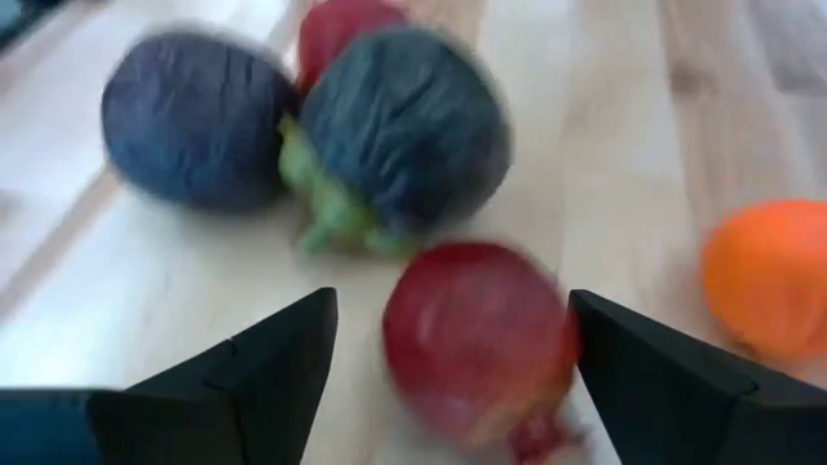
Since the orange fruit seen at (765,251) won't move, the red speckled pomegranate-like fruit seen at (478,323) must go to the right in the image to meet it.
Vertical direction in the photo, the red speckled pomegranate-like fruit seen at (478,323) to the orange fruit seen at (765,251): up.
